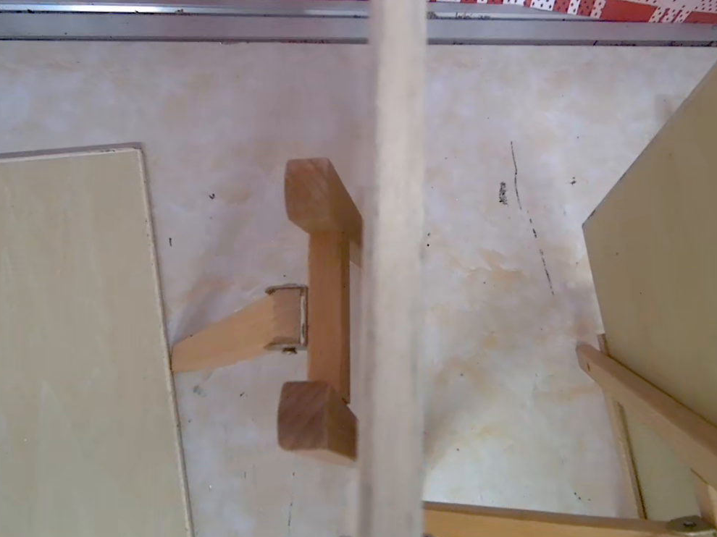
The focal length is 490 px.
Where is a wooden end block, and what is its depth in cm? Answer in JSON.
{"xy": [317, 423], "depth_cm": 14.0}
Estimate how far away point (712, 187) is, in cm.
19.6
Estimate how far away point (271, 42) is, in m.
0.438
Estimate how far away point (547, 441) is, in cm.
43.4
